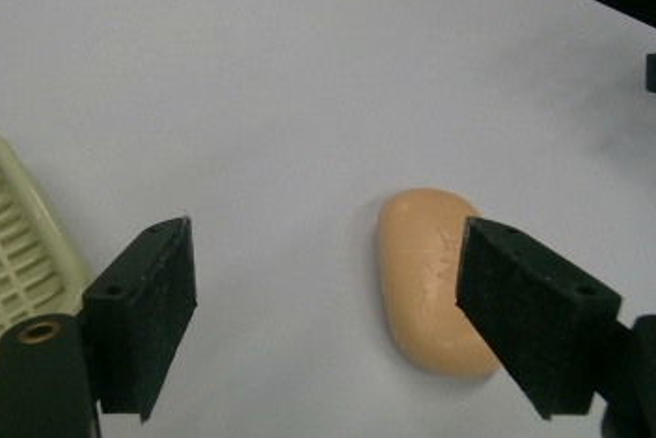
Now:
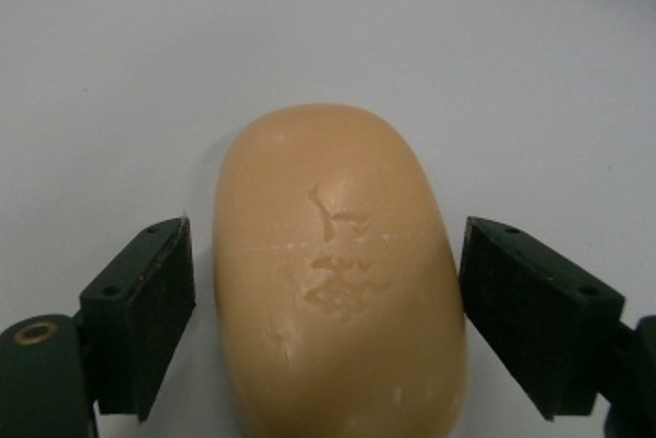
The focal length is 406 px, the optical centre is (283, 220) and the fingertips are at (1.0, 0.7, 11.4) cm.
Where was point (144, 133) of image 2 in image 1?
[322, 193]
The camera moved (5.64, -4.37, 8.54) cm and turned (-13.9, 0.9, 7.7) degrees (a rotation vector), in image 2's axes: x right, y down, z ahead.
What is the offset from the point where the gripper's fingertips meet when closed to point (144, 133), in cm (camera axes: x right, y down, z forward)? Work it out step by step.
In image 1: (322, 193)
Lens distortion: small
Without the rotation = (322, 193) rotated by (13.9, -0.9, -7.7) degrees = (306, 86)
Parallax in x = 306 - 144 = 162 px
Pixels from centre = 306 - 283 = 23 px
Depth = (focal length × move right - pixels from centre × move ahead) / parallax = (406 × 5.64 - 23 × 8.54) / 162 = (2289.84 - 196.42) / 162 = 2093.42 / 162 = 12.9 cm
Right of the camera = (x - centre x) × depth / focal length = (144 - 283) × 12.9 / 406 = -4.4 cm
Down from the camera = (y - centre y) × depth / focal length = (133 - 220) × 12.9 / 406 = -2.8 cm
Offset = (right, down, depth) - fingertips = (-4.4, -2.8, 12.9) - (1.0, 0.7, 11.4) = (-5.4, -3.5, 1.5) cm
Is that point where the fingertips would close? no
